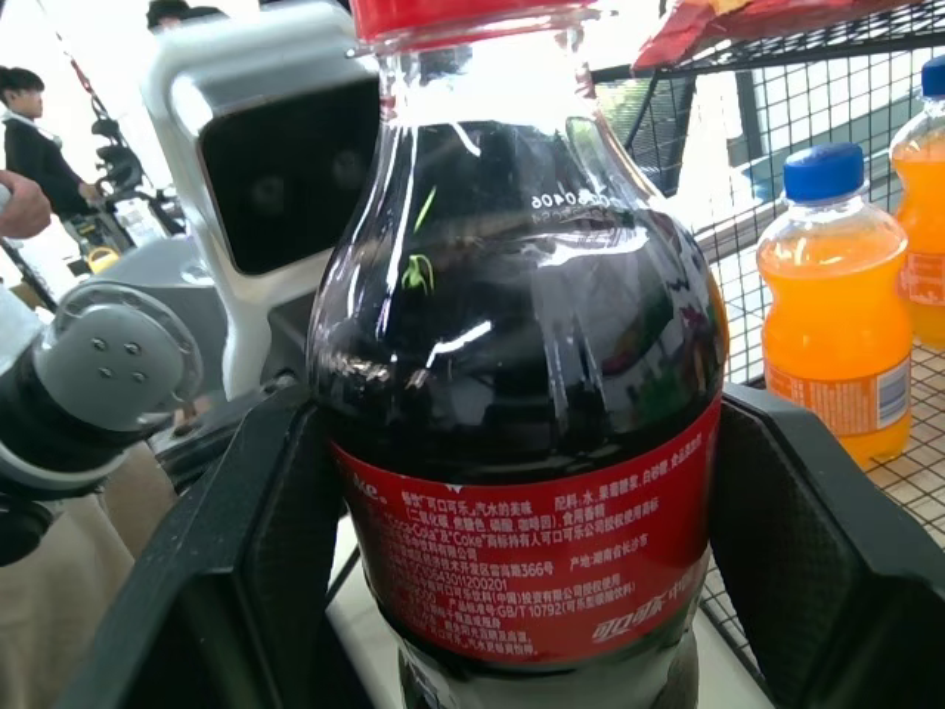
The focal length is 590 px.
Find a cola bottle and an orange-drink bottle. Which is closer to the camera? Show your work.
Cola bottle: pixel (576, 466), depth: about 6.1 cm
Orange-drink bottle: pixel (832, 257), depth: about 25.0 cm
Compare the depths: 6.1 < 25.0
Answer: cola bottle
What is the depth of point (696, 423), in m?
0.067
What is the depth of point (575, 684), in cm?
7.7
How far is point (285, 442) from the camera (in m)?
0.070
